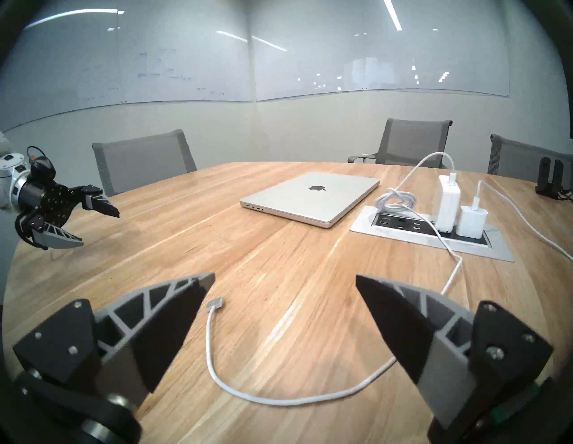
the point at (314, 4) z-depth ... 2066 mm
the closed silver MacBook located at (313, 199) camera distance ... 460 mm
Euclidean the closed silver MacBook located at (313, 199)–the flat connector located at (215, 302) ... 305 mm
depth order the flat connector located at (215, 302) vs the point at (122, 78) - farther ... the point at (122, 78)
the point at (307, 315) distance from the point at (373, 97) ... 2567 mm
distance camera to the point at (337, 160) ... 2604 mm
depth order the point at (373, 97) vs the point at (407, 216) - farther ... the point at (373, 97)
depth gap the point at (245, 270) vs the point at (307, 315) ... 72 mm
